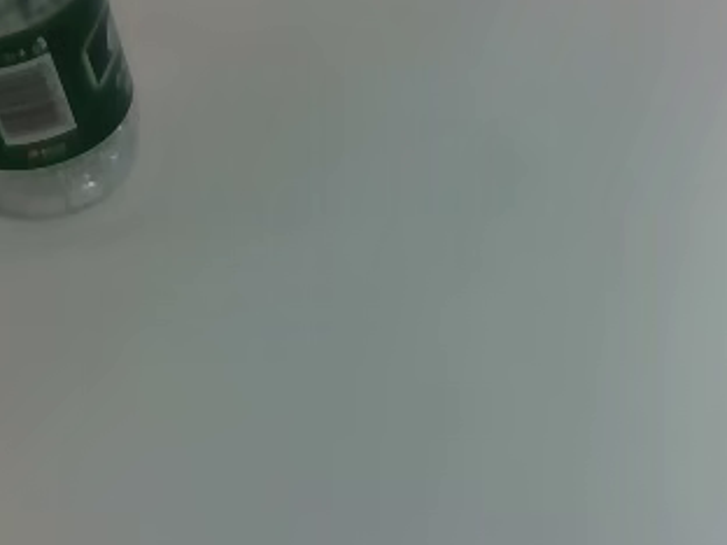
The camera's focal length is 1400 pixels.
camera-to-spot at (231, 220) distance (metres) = 0.442
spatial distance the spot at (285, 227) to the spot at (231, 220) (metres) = 0.017
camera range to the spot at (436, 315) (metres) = 0.415
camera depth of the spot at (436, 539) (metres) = 0.368
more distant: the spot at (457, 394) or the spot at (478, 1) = spot at (478, 1)
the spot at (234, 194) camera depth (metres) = 0.449
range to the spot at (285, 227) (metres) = 0.439
